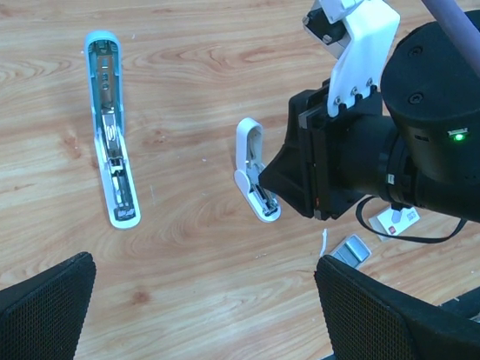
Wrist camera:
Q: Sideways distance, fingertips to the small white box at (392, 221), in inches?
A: right 8.3 in
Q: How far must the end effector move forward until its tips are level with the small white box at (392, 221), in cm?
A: 19.1 cm
